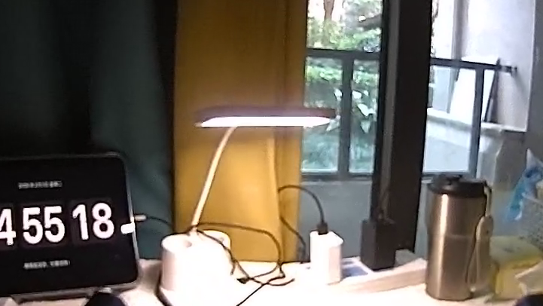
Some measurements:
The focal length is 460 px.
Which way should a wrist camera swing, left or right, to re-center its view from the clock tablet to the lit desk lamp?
right

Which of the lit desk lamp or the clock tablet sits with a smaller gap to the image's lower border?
the lit desk lamp

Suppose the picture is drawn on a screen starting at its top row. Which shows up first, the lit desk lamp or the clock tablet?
the clock tablet

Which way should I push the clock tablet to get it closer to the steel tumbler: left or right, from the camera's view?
right

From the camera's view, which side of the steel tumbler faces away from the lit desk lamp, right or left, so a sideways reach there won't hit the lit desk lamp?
right

